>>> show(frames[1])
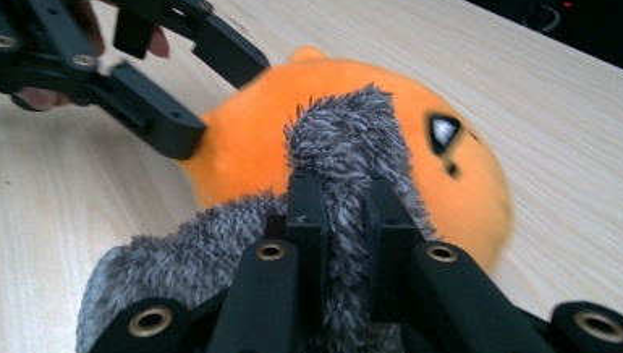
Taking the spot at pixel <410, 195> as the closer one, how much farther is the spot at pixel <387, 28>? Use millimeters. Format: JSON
{"answer_mm": 315}
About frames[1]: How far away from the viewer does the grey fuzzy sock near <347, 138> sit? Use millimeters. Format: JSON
{"answer_mm": 100}
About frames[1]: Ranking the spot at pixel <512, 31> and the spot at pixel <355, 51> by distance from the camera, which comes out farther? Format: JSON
{"answer": "spot at pixel <512, 31>"}
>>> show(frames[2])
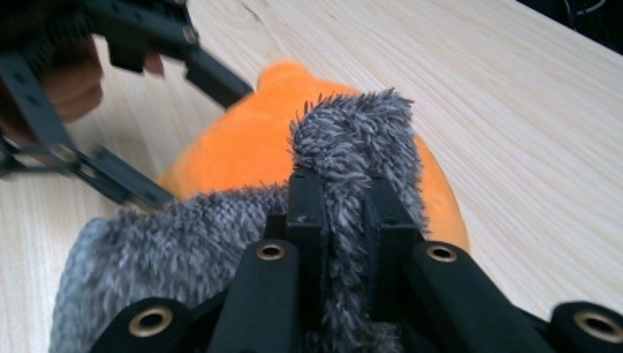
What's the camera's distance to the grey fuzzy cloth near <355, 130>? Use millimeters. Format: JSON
{"answer_mm": 114}
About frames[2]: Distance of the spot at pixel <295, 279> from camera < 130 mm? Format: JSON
{"answer": true}
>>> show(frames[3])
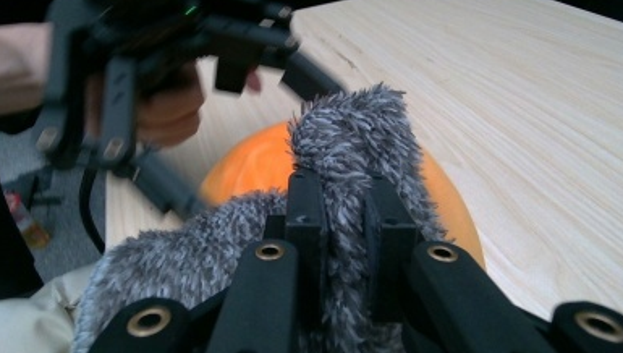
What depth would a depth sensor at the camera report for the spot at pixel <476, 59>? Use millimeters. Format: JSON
{"answer_mm": 387}
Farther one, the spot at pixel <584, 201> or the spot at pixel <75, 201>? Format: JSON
{"answer": "spot at pixel <75, 201>"}
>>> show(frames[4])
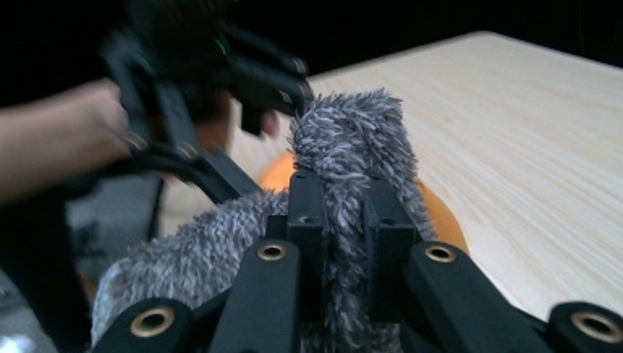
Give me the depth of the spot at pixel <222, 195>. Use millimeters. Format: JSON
{"answer_mm": 149}
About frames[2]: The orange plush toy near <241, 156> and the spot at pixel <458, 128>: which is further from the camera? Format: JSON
{"answer": "spot at pixel <458, 128>"}
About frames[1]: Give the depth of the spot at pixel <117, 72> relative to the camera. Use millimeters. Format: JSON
{"answer_mm": 124}
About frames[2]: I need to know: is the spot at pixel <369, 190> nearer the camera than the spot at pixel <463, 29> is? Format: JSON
{"answer": true}
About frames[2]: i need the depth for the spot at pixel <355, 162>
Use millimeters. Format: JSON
{"answer_mm": 98}
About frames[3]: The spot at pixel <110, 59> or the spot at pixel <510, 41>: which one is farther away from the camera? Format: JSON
{"answer": "spot at pixel <510, 41>"}
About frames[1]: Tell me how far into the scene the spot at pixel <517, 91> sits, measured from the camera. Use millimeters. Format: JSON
{"answer_mm": 344}
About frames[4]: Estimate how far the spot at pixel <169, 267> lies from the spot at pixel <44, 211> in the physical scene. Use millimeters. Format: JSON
{"answer_mm": 400}
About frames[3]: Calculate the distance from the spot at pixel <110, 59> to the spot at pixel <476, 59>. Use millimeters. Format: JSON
{"answer_mm": 366}
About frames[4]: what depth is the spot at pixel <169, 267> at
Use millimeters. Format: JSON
{"answer_mm": 81}
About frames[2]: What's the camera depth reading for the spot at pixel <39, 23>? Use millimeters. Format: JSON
{"answer_mm": 141}
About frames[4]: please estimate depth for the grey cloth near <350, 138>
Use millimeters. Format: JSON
{"answer_mm": 101}
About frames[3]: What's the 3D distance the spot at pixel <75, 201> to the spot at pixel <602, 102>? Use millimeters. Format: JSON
{"answer_mm": 1415}
